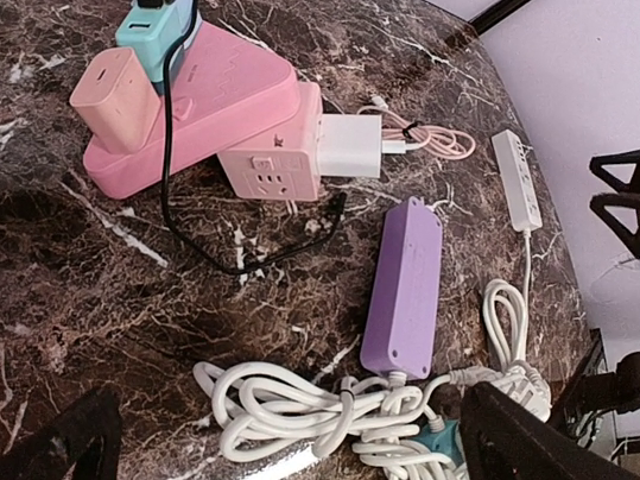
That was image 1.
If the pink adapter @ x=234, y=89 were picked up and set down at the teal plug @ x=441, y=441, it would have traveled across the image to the right.
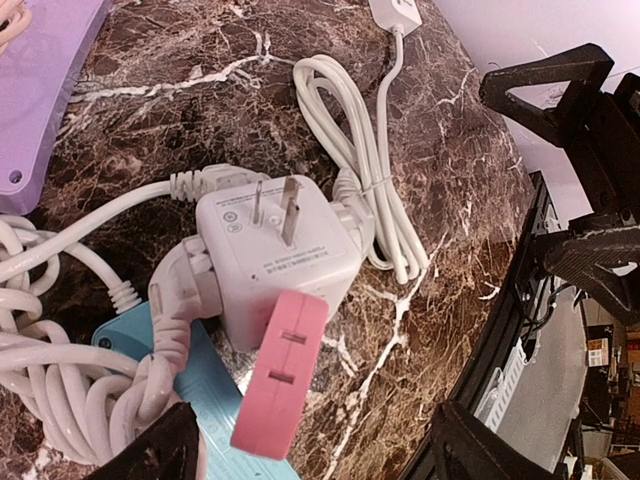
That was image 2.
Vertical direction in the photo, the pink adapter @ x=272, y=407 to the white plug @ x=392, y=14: up.
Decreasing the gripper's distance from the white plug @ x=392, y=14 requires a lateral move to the right.
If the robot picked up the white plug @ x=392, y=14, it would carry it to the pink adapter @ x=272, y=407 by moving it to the left in the frame.
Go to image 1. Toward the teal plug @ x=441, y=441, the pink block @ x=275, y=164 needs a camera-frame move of 0.132 m to the right, 0.217 m down and 0.024 m forward.
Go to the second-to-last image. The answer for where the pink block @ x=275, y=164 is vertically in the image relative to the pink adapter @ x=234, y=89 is down.
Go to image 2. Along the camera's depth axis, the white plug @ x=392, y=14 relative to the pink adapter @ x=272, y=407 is farther.
